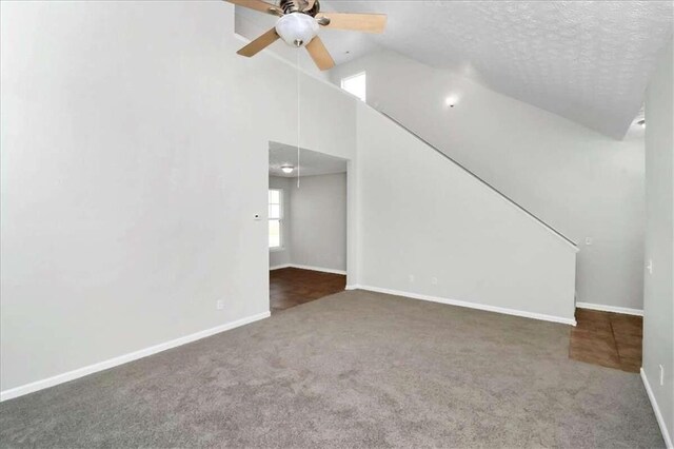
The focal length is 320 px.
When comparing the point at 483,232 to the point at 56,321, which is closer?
the point at 56,321

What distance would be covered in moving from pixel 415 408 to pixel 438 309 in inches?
106

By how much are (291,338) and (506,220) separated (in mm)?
3475

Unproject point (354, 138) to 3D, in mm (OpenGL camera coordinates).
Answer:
(336, 1659, -6121)

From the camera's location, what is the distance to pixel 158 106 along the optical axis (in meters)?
3.27

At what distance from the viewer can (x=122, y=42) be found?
302 centimetres

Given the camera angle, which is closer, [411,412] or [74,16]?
[411,412]

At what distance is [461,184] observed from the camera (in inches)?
199

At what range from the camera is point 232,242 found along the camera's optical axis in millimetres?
3982

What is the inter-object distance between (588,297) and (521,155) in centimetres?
258

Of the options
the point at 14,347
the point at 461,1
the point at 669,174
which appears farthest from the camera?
the point at 461,1

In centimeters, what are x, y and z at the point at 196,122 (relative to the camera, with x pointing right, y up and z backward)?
(-160, 115, -360)

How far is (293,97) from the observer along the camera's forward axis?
15.6 feet

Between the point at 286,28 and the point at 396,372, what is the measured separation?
2896 mm

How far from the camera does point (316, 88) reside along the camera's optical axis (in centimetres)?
518

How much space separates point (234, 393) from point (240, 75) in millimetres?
3610

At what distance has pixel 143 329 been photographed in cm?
318

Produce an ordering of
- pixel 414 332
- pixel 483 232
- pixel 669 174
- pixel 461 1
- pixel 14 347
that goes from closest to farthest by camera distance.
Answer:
pixel 669 174
pixel 14 347
pixel 461 1
pixel 414 332
pixel 483 232

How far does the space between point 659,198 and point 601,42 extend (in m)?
1.30

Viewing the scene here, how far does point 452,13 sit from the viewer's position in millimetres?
3625

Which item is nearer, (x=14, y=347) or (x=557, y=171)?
(x=14, y=347)

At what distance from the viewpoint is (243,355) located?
320 centimetres

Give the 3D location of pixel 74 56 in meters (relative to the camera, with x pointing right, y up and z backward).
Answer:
(-2.27, 1.45, -2.73)
